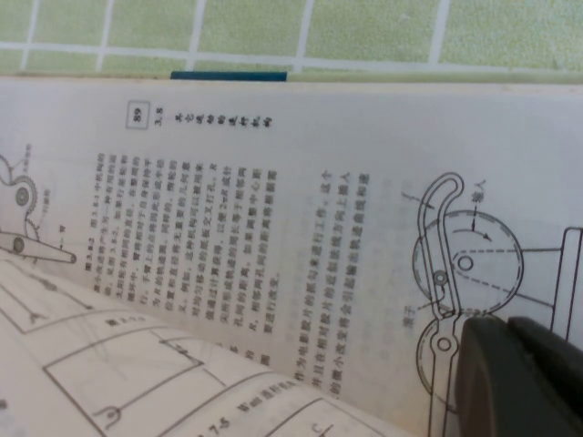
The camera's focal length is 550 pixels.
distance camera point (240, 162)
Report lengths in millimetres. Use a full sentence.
Along the camera's viewing axis, point (240, 162) is 178 millimetres out.
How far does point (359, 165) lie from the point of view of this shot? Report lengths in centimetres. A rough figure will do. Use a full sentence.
The camera is separated from point (359, 165) by 16 centimetres.
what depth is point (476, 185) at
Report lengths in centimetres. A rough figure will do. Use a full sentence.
Point (476, 185) appears at a camera distance of 14 centimetres.
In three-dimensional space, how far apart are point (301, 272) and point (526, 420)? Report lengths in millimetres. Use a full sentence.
The estimated distance from point (526, 420) to point (301, 272) is 95 millimetres.
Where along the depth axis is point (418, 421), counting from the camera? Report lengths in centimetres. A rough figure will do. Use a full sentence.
The depth of point (418, 421) is 14 centimetres.
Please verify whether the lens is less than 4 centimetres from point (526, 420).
no
